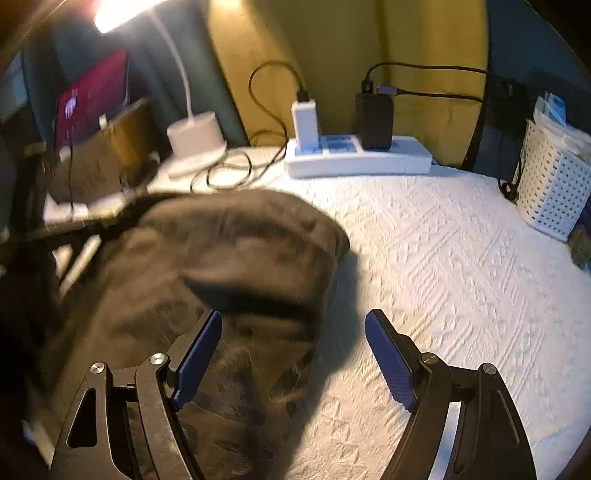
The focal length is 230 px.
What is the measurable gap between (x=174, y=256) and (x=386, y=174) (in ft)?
0.811

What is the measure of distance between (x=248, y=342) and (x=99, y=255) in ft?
0.646

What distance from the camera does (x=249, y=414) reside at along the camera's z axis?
0.105 m

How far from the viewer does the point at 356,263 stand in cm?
17.5

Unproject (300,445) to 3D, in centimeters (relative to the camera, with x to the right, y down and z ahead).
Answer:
(0.4, 11.1, 9.5)

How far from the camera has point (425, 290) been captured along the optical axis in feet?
0.489

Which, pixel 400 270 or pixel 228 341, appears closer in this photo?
pixel 228 341

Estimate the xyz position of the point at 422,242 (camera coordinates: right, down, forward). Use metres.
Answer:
(0.113, -0.009, 0.178)

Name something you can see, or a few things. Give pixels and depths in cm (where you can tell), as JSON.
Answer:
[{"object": "white perforated basket", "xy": [554, 185]}, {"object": "white power strip", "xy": [358, 159], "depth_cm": 24.3}]

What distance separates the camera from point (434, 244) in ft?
0.572

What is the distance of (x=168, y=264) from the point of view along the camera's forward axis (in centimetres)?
16.3

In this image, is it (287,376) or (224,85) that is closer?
(287,376)

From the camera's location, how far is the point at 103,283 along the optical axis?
165mm

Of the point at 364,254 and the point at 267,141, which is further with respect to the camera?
the point at 267,141

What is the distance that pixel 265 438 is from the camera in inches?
3.79

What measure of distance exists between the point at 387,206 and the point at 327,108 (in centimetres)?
16.3

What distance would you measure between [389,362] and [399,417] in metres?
0.059

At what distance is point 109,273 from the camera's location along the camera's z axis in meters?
0.172
